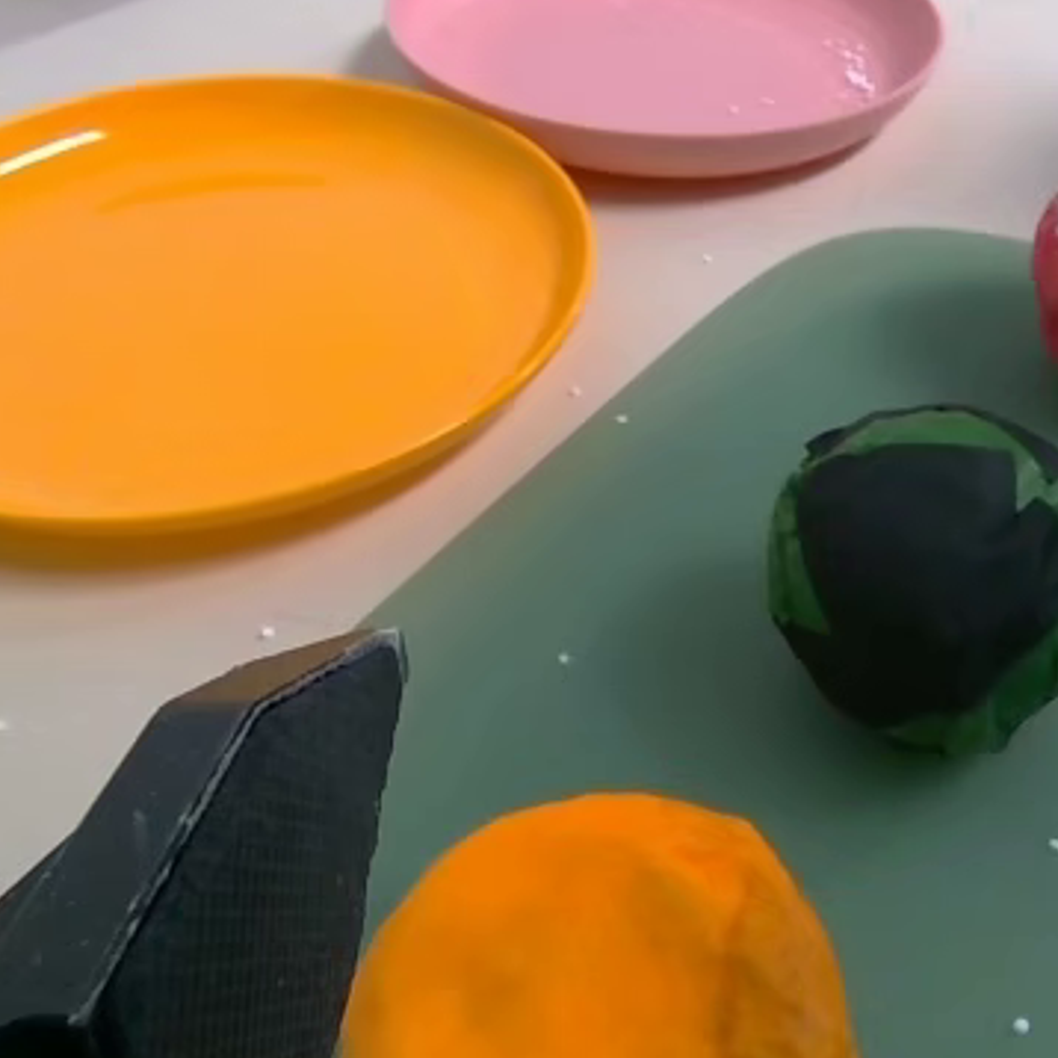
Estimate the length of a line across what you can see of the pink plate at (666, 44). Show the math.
Real size: about 18.7 cm
Edges: (400, 44), (938, 44)
Size in the image = 938 - 400 = 538 px
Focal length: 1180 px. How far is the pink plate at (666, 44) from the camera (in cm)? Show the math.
Depth = focal length * real size / size in the image = 1180 * 18.7 / 538 = 41.0 cm
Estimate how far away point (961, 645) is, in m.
0.184
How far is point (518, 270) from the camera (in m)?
0.320
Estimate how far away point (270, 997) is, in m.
0.072
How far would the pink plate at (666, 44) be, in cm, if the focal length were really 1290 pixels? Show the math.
Depth = focal length * real size / size in the image = 1290 * 18.7 / 538 = 44.8 cm
